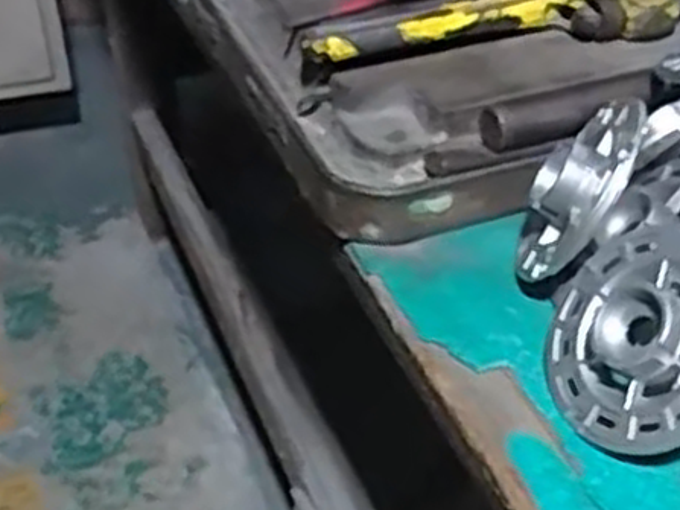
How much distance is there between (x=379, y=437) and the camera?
1586 mm

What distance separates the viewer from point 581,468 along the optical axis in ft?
1.676

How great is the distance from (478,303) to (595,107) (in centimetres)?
13.5

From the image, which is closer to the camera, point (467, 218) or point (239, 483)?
point (467, 218)

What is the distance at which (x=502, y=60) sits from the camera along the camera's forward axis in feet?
2.241

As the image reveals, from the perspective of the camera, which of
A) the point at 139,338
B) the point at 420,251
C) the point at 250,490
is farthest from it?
the point at 139,338

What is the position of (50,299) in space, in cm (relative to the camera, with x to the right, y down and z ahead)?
(-42.3, 6.6, 167.0)

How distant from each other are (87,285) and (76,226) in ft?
0.466

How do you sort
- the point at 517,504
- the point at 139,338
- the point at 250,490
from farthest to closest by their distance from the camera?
the point at 139,338 > the point at 250,490 > the point at 517,504

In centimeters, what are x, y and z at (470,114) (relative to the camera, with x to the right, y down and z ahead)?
(7.6, -8.1, 64.0)

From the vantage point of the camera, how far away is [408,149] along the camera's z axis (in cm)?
64.3

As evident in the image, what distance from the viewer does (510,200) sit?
642 millimetres

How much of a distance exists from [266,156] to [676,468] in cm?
121.9

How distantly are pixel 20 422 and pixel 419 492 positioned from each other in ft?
1.782

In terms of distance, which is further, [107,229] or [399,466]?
[107,229]

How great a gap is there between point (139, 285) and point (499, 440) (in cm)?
121.8

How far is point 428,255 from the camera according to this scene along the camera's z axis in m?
0.635

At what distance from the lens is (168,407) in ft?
4.807

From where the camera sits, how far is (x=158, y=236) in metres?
1.763

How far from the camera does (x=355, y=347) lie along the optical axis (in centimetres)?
158.1

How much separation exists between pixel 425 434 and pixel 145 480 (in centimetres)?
38.9

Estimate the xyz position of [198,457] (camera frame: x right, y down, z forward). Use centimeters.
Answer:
(-17.7, 25.4, 140.2)

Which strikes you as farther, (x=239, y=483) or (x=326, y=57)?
(x=239, y=483)
